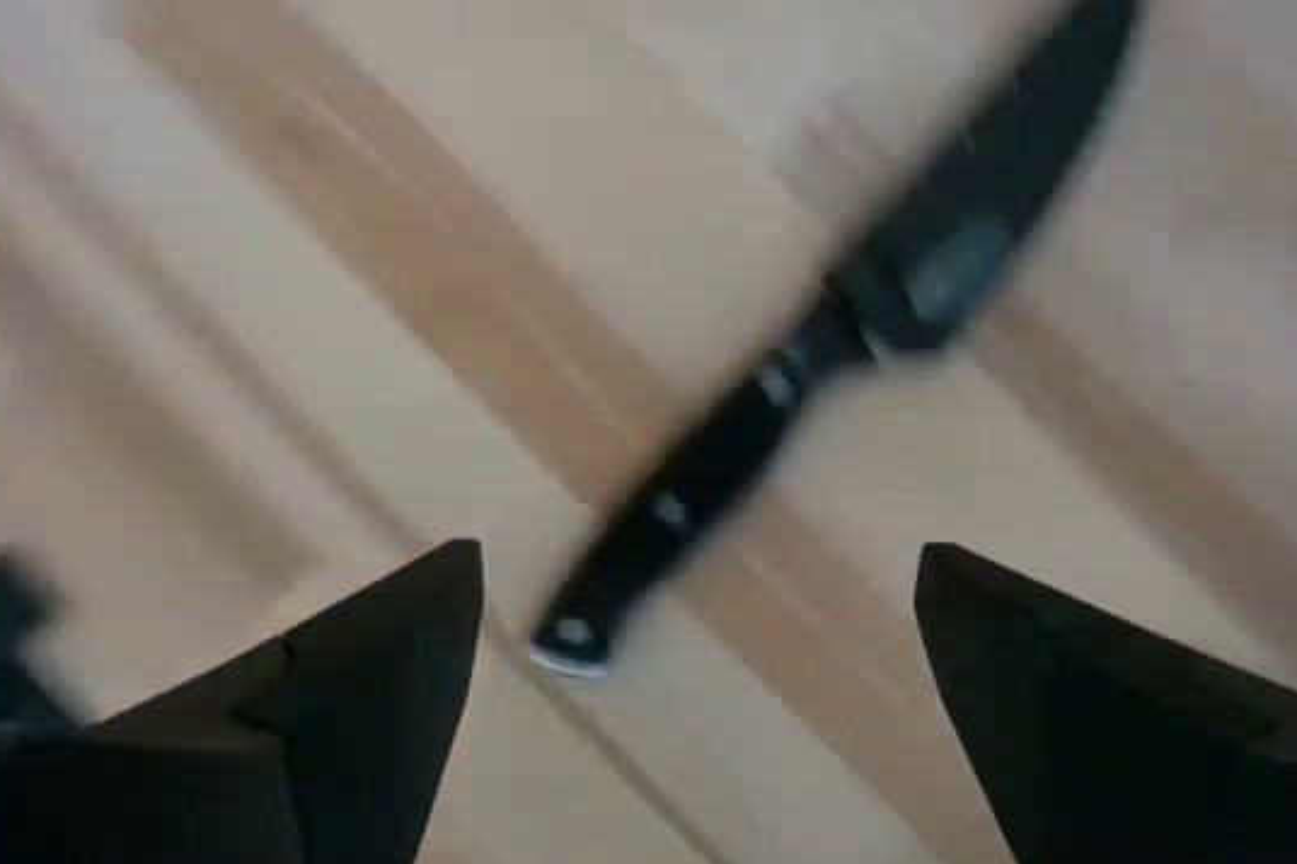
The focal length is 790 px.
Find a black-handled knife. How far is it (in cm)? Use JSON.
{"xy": [920, 274], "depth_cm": 16.6}
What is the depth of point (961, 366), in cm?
18.0
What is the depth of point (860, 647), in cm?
18.8
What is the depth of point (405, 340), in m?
0.196
